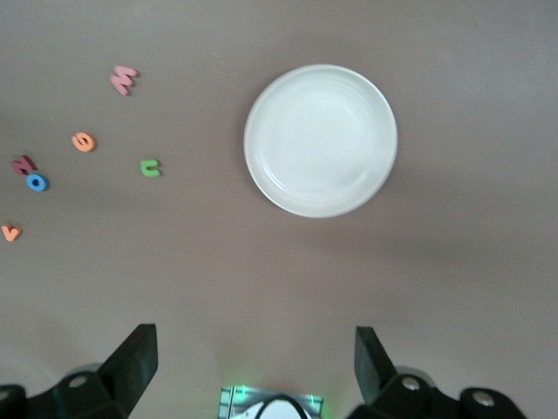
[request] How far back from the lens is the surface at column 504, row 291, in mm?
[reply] Approx. 551 millimeters.
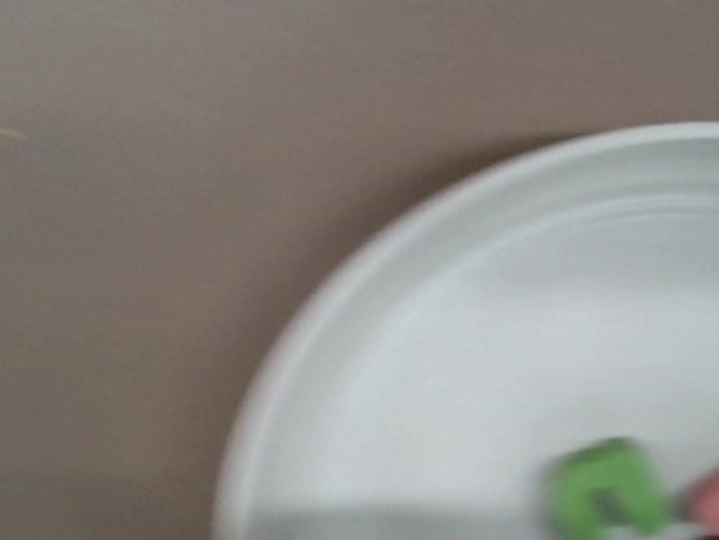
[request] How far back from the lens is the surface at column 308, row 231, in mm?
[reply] Approx. 209 millimeters.
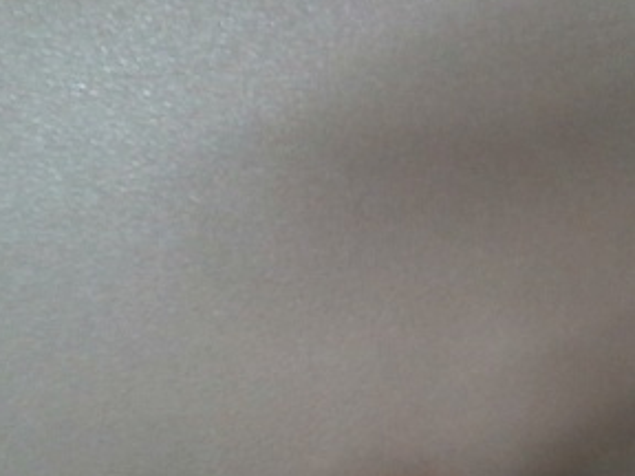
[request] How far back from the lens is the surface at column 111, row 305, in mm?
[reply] Approx. 149 millimeters.
